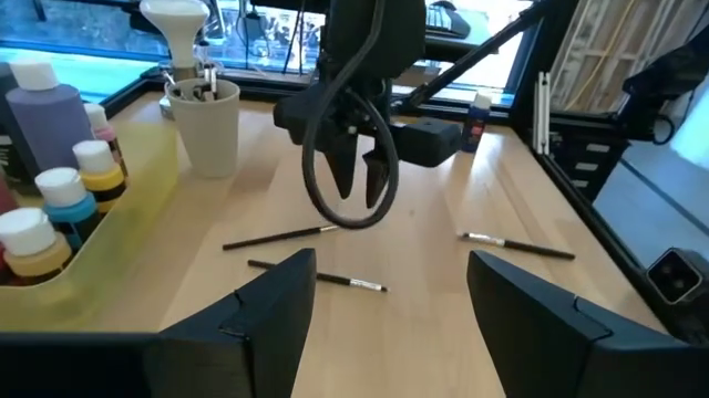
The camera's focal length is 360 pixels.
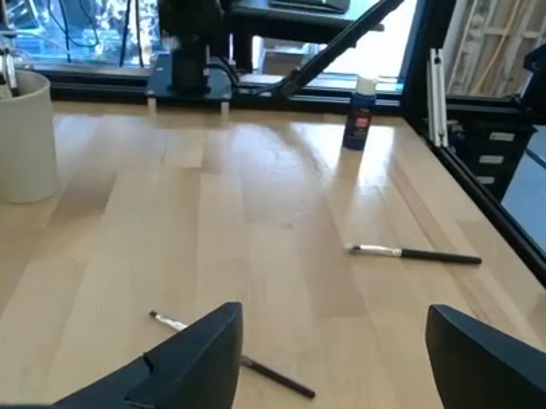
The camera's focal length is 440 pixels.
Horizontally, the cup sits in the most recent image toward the left.
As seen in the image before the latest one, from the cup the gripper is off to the right.
